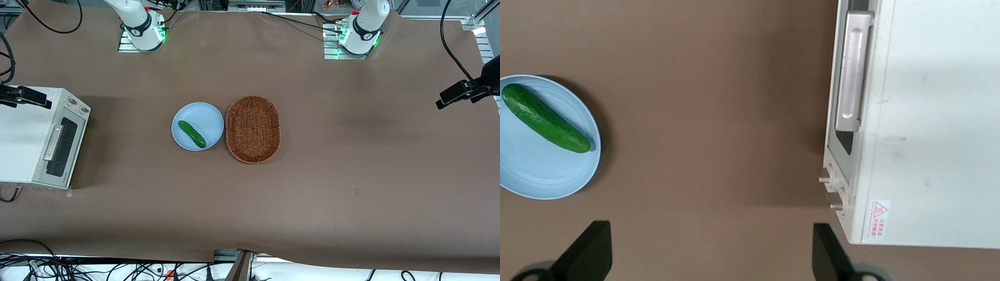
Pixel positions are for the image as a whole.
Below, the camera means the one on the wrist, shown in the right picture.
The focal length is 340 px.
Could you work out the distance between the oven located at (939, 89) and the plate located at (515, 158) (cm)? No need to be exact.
67cm.

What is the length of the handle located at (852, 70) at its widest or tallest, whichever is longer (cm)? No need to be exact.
13cm.

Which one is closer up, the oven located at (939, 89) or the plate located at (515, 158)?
The oven.

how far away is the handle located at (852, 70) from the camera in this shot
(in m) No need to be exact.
0.37m.

